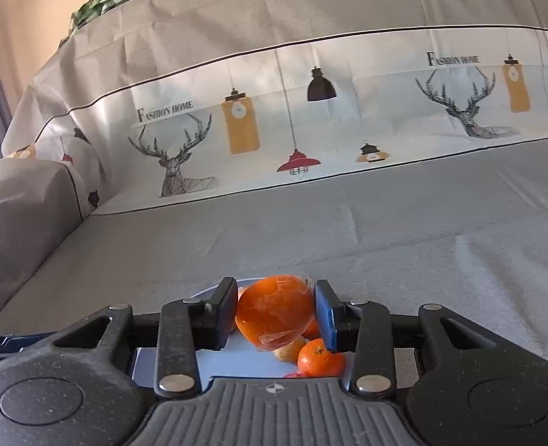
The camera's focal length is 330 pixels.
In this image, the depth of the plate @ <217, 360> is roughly 11.4 in.
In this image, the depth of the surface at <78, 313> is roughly 14.9 in.
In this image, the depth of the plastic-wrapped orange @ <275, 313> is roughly 4.9 in.
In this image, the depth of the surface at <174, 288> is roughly 15.5 in.
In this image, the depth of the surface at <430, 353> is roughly 2.7 in.
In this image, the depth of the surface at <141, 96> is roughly 24.8 in.
